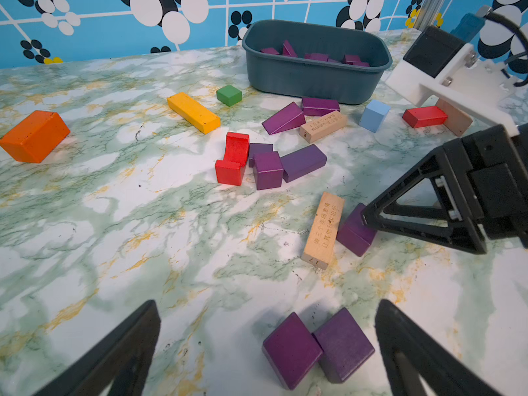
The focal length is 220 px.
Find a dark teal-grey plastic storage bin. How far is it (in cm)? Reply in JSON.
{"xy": [312, 82], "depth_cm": 35.9}
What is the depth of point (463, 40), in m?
0.158
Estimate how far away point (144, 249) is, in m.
0.212
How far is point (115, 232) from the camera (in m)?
0.221
